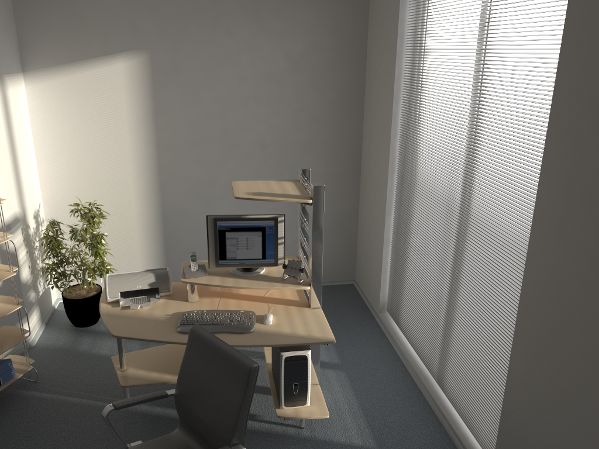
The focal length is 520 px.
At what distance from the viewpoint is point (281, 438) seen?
3305 millimetres

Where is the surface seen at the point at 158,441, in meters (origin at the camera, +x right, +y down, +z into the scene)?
(-0.70, 1.07, 2.56)

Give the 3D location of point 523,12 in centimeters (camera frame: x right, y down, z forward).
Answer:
(117, -111, 272)

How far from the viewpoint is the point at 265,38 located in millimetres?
4614

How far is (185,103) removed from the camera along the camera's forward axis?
4.68 metres

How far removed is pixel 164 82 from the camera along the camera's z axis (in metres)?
4.59

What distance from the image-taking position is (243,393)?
2254mm

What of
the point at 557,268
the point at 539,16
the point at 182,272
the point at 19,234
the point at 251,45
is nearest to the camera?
the point at 557,268

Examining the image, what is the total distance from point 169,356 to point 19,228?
1671 mm

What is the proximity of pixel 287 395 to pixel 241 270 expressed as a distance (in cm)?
88

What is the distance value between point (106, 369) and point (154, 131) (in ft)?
6.88

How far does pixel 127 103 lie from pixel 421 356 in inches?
129

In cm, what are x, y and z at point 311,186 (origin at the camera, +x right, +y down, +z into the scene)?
(7, -23, 321)

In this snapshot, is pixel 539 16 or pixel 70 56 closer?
pixel 539 16

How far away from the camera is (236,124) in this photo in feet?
15.8

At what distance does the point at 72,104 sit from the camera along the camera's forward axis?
4519mm

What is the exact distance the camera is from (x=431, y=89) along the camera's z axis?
3.88 meters

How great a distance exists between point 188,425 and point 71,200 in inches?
116

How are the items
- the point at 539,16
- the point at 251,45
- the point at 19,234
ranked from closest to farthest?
the point at 539,16 → the point at 19,234 → the point at 251,45

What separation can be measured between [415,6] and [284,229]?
1922mm

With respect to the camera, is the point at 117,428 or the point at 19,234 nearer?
the point at 117,428

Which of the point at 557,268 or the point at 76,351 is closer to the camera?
the point at 557,268

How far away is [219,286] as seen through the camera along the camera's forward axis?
133 inches
